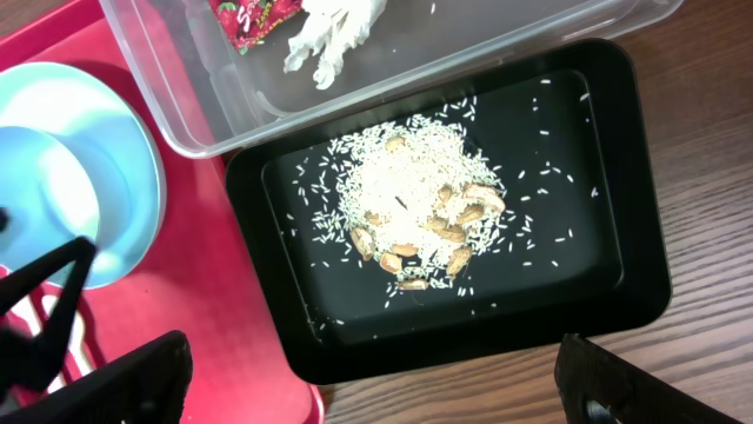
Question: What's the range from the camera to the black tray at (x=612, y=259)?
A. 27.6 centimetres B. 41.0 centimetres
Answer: A. 27.6 centimetres

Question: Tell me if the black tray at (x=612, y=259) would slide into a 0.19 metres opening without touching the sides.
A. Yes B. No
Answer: B. No

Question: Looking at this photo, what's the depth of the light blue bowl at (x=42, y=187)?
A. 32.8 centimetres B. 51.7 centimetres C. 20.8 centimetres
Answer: A. 32.8 centimetres

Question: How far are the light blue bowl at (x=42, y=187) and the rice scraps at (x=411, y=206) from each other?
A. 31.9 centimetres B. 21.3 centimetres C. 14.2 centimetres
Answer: A. 31.9 centimetres

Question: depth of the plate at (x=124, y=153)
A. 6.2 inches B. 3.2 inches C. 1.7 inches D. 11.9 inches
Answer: D. 11.9 inches

